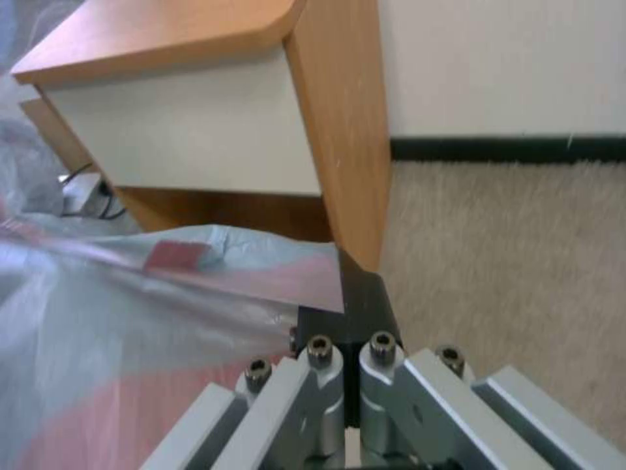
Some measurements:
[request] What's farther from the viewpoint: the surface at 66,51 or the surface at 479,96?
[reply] The surface at 479,96.
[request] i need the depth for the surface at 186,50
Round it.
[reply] 0.30 m.
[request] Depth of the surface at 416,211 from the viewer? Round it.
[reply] 0.70 m.
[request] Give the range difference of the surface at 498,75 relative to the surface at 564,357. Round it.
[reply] 0.12 m.
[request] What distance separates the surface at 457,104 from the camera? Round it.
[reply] 0.68 m.
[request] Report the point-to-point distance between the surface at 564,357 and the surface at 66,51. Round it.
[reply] 0.77 m.
